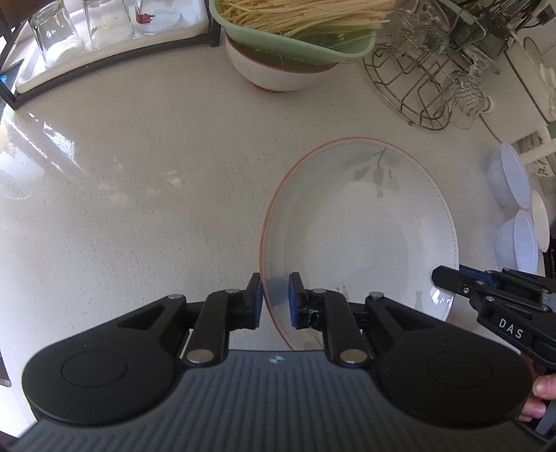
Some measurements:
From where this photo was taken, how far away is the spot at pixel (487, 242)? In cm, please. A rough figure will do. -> around 30 centimetres
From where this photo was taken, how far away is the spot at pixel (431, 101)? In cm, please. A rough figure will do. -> around 33 centimetres
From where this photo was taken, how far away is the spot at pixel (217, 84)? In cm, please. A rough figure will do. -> around 25 centimetres
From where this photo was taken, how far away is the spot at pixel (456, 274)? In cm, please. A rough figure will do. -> around 18 centimetres
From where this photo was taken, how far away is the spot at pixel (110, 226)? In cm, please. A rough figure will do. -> around 19 centimetres
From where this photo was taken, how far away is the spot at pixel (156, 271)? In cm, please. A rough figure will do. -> around 19 centimetres
